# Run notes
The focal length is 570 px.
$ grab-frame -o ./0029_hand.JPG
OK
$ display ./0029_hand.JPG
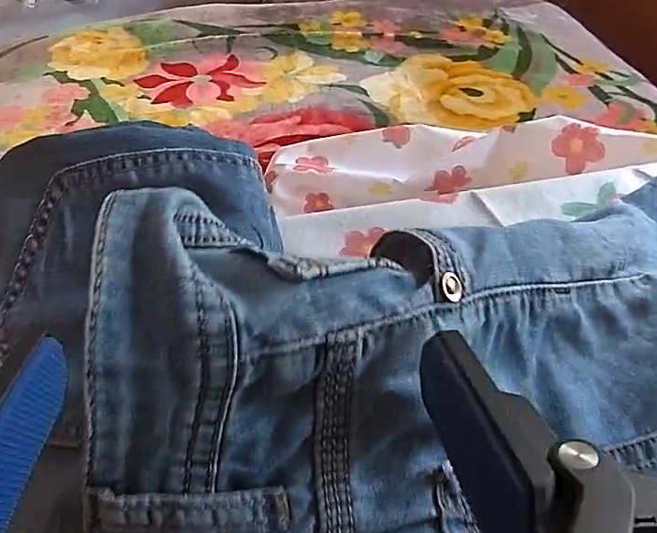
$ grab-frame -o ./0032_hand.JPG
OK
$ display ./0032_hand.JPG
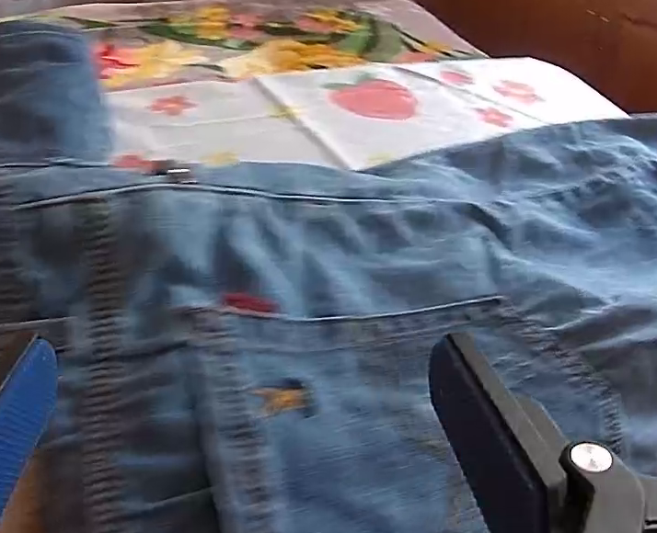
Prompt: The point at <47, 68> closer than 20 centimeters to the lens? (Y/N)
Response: N

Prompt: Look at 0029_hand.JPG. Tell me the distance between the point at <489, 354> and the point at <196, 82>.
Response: 94.3 centimeters

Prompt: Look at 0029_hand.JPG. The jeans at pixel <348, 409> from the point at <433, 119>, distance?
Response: 83.7 centimeters

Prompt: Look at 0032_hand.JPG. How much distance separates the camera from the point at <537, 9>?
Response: 161.3 centimeters

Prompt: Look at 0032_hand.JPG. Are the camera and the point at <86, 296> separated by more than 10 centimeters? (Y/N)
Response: Y

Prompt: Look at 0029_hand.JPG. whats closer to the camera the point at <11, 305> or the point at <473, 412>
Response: The point at <473, 412>

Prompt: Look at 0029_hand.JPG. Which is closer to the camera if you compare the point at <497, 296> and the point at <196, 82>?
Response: The point at <497, 296>

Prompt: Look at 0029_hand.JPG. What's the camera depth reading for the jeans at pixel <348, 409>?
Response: 16.0 centimeters

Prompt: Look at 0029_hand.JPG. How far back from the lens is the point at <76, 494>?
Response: 16.9 centimeters

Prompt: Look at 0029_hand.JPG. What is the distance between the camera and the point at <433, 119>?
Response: 92.7 centimeters

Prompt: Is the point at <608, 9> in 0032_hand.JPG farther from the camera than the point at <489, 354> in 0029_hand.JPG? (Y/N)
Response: Y

